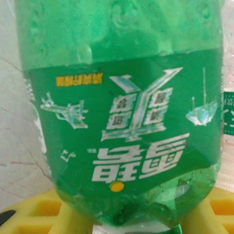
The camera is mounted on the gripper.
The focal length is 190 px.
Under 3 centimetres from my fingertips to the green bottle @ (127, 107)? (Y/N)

N

